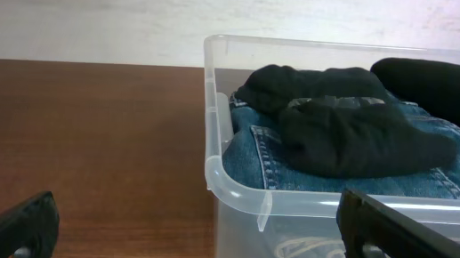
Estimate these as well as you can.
Operator: How far does the arm still need to advance before the fingertips are even with the black garment at (x=441, y=84)?
Robot: The fingertips would come level with the black garment at (x=441, y=84) after a forward move of 20.8 centimeters.
Operator: How far away is the blue garment at (x=255, y=165) from the hand's fingertips?
Robot: The straight-line distance between the gripper tips and the blue garment at (x=255, y=165) is 13.5 centimeters.
Operator: Would you say the black garment at (x=441, y=84) is left or right of the gripper?
Robot: To line up with the black garment at (x=441, y=84), the gripper must shift right.
